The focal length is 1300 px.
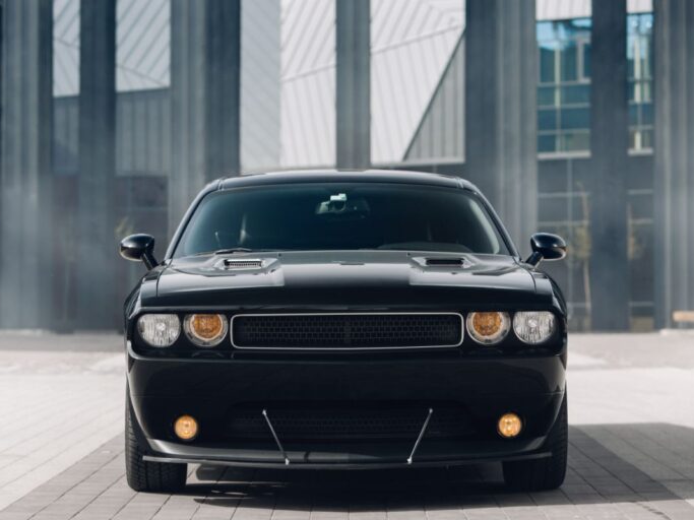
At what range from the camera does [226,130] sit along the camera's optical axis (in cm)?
2885

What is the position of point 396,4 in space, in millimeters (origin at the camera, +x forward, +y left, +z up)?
(38944, -1497, 7682)

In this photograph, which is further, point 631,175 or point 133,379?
point 631,175

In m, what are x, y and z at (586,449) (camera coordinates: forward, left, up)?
(7.71, -1.43, -1.13)

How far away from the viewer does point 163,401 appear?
5.36 m

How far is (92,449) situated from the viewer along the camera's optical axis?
7.92 metres

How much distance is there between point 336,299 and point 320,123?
3400cm

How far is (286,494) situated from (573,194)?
36.6 meters

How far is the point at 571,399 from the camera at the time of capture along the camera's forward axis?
446 inches

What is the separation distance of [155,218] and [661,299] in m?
20.1

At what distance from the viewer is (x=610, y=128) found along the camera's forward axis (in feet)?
93.1

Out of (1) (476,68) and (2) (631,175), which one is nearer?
(1) (476,68)

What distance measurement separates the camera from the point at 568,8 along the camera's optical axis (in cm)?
4137

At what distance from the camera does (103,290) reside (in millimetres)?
29710

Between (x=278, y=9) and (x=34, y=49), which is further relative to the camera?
(x=278, y=9)

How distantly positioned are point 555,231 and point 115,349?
73.9 feet

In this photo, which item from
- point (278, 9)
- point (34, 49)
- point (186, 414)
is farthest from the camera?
point (278, 9)

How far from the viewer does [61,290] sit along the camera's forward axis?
36.0m

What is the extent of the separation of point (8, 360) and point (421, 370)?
14027 millimetres

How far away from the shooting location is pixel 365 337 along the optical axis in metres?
5.28

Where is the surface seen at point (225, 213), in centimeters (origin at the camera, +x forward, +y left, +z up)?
(686, 65, 24)

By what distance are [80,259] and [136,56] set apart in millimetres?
12765

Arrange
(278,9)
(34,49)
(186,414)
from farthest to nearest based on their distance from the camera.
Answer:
(278,9)
(34,49)
(186,414)
